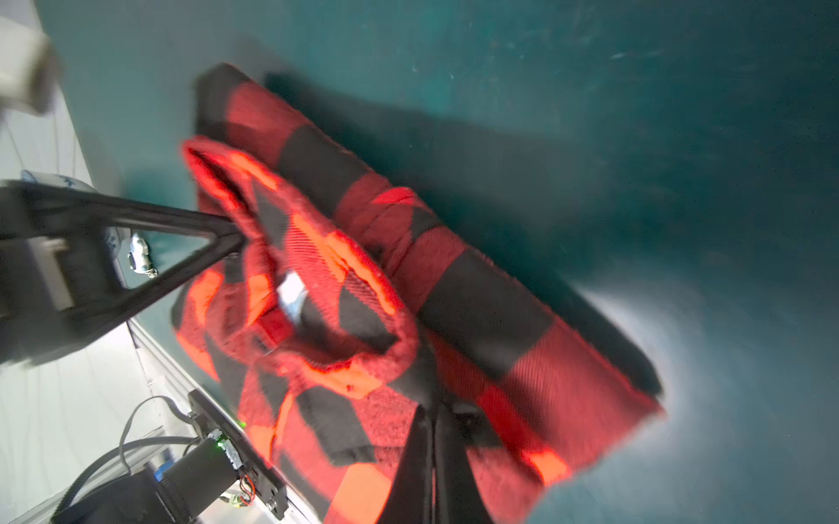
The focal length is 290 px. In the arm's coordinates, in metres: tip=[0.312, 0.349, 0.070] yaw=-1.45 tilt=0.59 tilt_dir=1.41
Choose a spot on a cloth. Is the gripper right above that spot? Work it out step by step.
Cloth: at (417, 321)
Going straight down, the gripper lands at: (449, 384)
Error right in the image: about -0.011 m
Error up in the image: about 0.025 m
Image right, in the arm's axes = (cos(yaw), sin(yaw)) = (cos(-1.45), sin(-1.45)) = (0.121, -0.993)
Image up, in the arm's axes = (-sin(yaw), cos(yaw)) = (0.993, 0.121)
Move = error right * image right + error up * image up = -0.011 * (0.121, -0.993) + 0.025 * (0.993, 0.121) = (0.023, 0.014) m
Target = tip + move = (0.312, 0.349) + (0.023, 0.014) = (0.335, 0.363) m
Distance to move = sqrt(0.023^2 + 0.014^2) = 0.027 m
Lined up (within 0.02 m)? 0.027 >= 0.02, so no
